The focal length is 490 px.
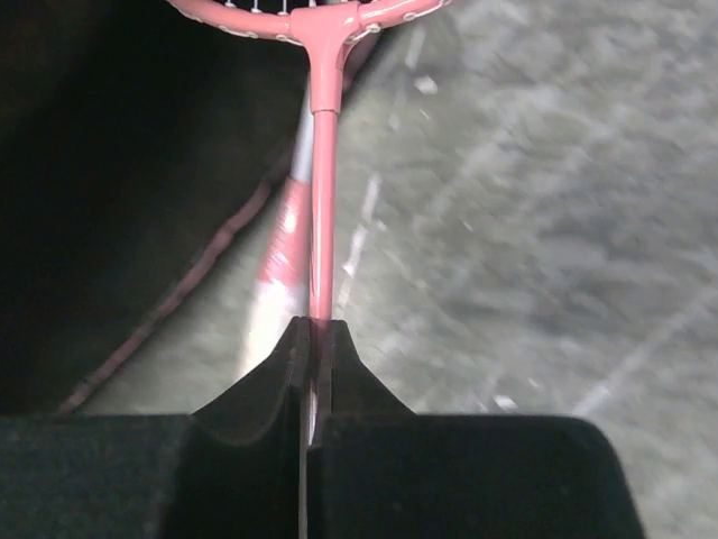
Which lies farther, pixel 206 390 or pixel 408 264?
pixel 206 390

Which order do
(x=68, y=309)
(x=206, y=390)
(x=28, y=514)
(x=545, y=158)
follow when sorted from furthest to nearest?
(x=206, y=390) → (x=68, y=309) → (x=545, y=158) → (x=28, y=514)

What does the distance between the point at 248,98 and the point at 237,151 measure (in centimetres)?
2.3

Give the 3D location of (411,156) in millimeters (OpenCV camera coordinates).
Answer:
(22, -48, 208)

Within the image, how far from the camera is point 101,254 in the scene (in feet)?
0.713

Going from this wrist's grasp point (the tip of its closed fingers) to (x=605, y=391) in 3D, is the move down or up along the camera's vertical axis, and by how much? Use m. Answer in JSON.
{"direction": "down", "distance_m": 0.035}

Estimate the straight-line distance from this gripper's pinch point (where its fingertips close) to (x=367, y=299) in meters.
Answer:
0.078

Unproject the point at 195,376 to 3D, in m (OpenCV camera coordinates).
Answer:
(-0.086, 0.056, 0.253)

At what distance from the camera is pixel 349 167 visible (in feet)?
0.702

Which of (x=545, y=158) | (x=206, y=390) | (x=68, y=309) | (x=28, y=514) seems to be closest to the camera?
(x=28, y=514)

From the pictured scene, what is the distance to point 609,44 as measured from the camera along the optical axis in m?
0.186

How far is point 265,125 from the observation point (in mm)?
210

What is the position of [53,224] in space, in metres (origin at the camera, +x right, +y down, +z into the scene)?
(-0.130, -0.019, 0.200)

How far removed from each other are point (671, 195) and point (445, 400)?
0.413 ft

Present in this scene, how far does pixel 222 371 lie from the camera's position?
24.9cm

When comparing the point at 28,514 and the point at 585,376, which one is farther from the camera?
the point at 585,376

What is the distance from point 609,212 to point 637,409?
86 millimetres

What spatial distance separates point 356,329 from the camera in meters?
0.230

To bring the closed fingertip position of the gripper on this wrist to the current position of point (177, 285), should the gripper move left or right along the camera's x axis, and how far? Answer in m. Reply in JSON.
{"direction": "left", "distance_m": 0.078}

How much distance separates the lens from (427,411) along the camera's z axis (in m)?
0.232

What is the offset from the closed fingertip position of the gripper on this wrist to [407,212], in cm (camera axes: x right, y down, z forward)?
(3.3, -4.3, 6.5)

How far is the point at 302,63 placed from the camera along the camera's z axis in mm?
200

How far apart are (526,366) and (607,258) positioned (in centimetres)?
5.7

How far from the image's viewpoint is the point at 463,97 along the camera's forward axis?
199 millimetres

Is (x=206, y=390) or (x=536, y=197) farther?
(x=206, y=390)

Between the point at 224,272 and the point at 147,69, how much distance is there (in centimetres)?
9.6
